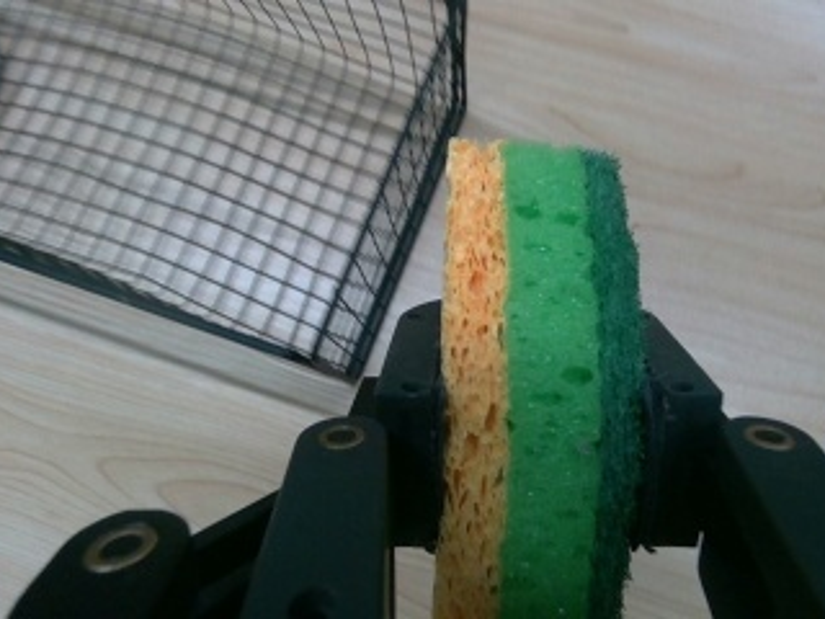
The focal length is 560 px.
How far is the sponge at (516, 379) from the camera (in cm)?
8.0
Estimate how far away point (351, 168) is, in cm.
26.7
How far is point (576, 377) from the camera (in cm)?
7.5
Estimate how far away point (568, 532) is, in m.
0.073
